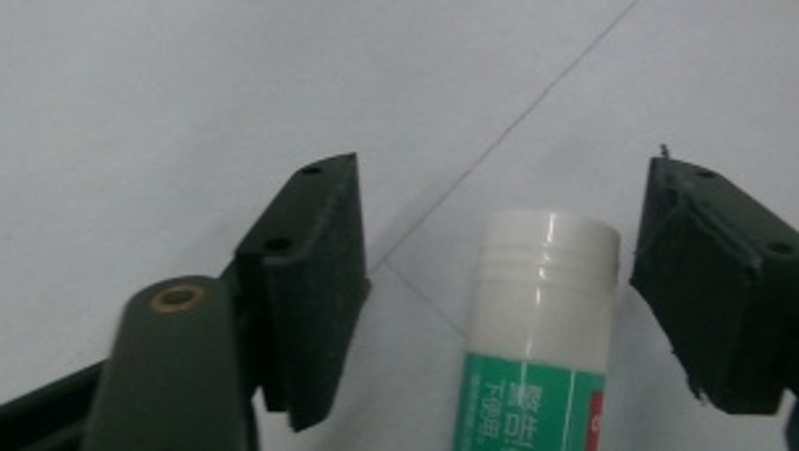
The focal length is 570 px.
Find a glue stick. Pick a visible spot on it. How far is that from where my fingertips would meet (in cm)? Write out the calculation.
Where the fingertips would meet: at (488, 229), depth ≈ 10.8 cm
Glue stick: at (538, 384), depth ≈ 9.1 cm
Ahead = object depth - fingertip depth = 9.1 - 10.8 = -1.7 cm
Right of the fingertips ≈ 0.7 cm
Down from the fingertips ≈ 2.5 cm
Straight-line distance = √(ahead² + right² + down²) = √((-1.7)² + 0.7² + 2.5²) = 3.1 cm
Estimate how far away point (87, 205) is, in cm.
12.3
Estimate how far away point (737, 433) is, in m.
0.111
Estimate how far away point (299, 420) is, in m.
0.082
